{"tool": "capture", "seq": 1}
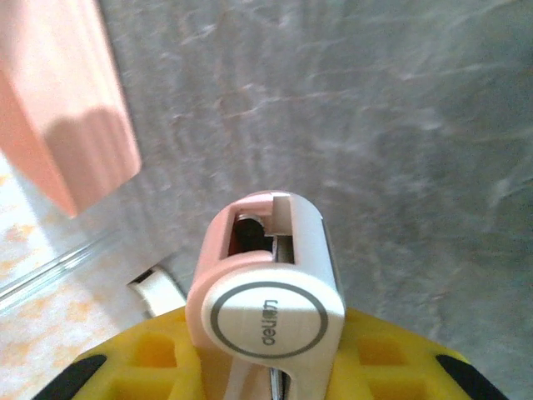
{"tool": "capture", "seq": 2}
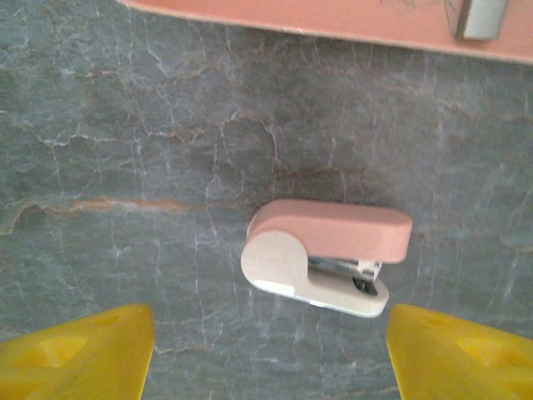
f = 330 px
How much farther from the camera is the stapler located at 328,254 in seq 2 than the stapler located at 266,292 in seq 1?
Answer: 6.5 cm
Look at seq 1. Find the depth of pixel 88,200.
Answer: about 17.0 cm
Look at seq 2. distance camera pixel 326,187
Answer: about 14.2 cm
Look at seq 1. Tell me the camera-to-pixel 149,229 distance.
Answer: about 23.5 cm
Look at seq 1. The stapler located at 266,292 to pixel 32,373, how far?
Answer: about 80.3 cm
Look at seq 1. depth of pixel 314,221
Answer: about 7.8 cm
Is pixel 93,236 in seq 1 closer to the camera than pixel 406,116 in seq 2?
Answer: no
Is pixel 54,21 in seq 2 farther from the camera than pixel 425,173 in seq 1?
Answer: yes
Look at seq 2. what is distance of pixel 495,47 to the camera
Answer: about 11.8 cm
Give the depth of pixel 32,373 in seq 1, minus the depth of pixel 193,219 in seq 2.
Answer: 48.1 cm
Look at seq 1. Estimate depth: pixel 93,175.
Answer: about 16.4 cm
